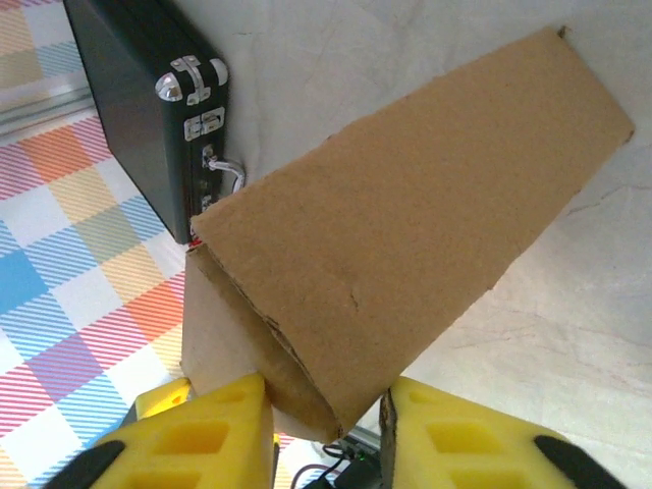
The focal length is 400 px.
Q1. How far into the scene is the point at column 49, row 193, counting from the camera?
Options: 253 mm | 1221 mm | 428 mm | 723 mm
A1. 723 mm

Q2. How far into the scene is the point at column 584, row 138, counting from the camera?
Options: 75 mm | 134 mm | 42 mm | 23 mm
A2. 134 mm

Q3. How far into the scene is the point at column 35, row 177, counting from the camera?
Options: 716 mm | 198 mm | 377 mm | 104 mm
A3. 716 mm

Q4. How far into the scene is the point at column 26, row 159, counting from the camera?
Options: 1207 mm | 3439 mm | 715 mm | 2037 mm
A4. 715 mm

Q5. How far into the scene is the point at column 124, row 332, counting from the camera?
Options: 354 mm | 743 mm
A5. 743 mm

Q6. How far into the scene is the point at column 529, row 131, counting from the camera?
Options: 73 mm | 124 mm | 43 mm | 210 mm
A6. 124 mm

